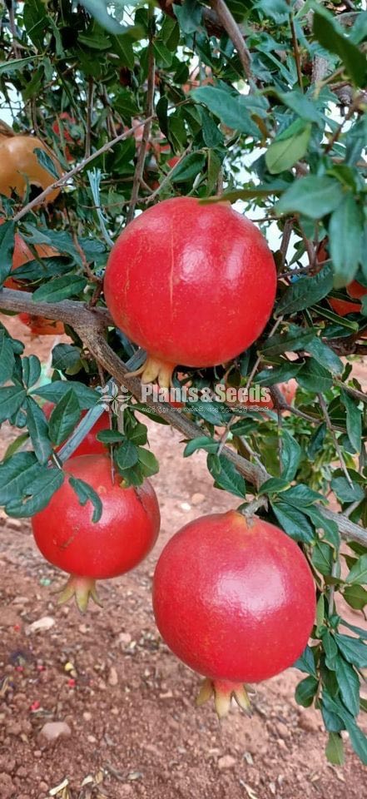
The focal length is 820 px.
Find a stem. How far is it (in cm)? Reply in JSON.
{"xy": [146, 125], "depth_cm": 48.3}
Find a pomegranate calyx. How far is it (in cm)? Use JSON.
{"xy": [224, 696], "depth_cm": 47.3}
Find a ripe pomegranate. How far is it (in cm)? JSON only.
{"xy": [233, 602], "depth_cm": 41.9}
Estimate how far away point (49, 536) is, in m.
0.507
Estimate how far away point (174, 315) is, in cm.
37.0
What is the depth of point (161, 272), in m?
0.370
